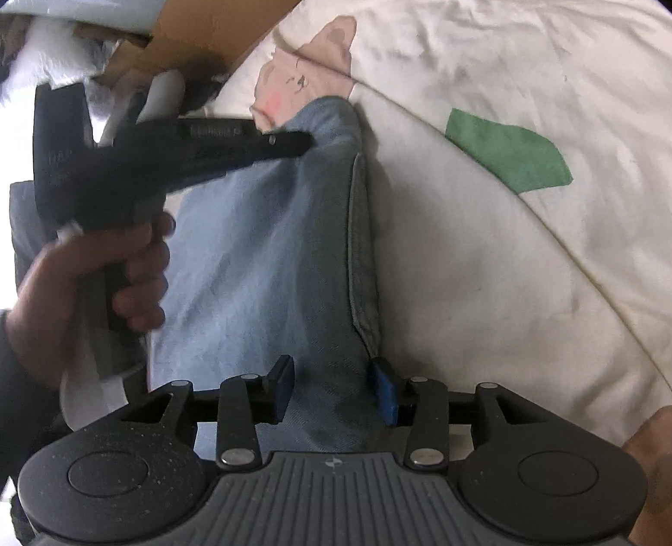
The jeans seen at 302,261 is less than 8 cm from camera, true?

No.

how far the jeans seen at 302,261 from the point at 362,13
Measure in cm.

28.2

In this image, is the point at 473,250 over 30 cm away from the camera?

No.

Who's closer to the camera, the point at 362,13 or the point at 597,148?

point at 597,148

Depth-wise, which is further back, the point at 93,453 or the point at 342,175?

point at 342,175

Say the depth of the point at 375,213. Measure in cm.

19.7

